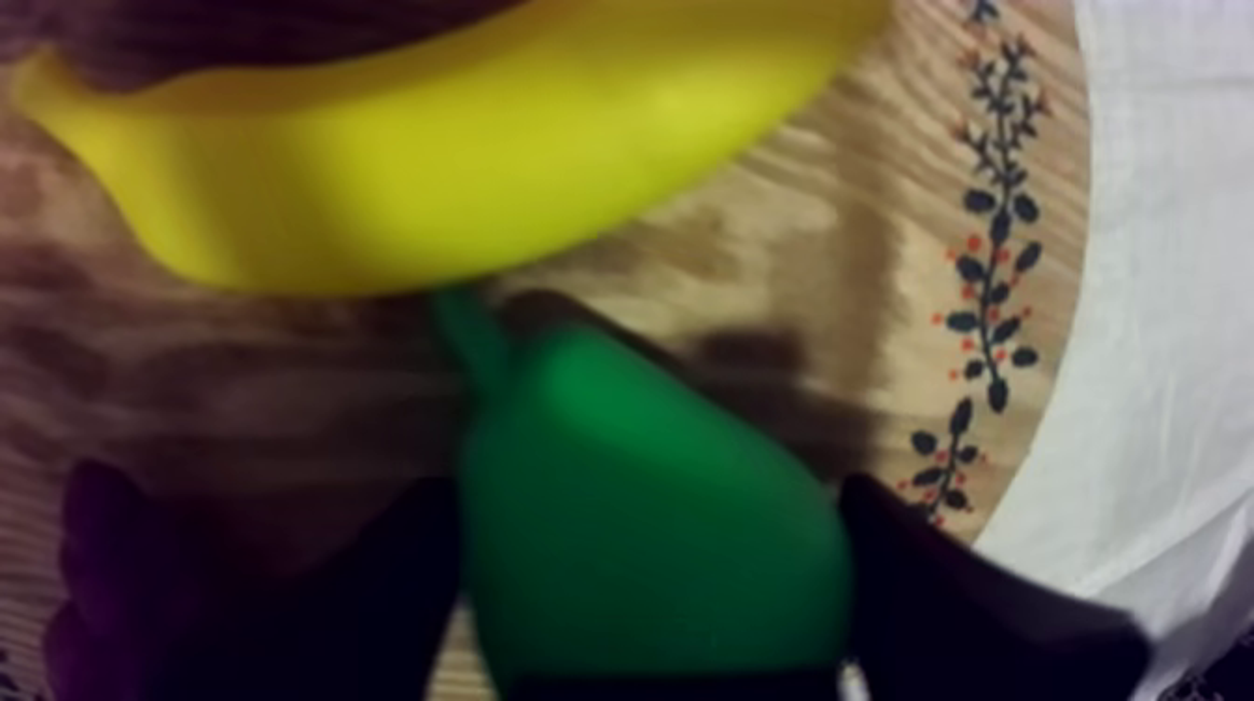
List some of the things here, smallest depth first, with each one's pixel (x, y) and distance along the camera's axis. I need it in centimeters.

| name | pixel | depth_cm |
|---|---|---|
| yellow toy banana | [530, 131] | 8.3 |
| round wooden board | [887, 286] | 13.6 |
| white cloth | [1135, 489] | 19.6 |

